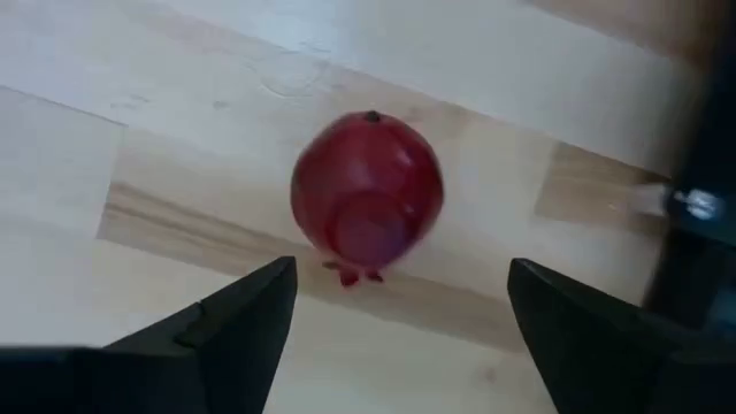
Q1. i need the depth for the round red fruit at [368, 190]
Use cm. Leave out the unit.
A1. 9.9

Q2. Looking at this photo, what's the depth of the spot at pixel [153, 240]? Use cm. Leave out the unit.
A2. 13.7

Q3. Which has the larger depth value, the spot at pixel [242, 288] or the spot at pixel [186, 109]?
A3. spot at pixel [186, 109]

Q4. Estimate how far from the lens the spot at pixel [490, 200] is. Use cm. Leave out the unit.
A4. 14.4

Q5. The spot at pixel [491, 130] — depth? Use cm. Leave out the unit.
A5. 14.1

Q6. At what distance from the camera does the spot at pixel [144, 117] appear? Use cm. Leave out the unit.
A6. 13.3

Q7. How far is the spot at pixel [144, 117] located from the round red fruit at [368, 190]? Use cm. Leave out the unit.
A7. 9.1

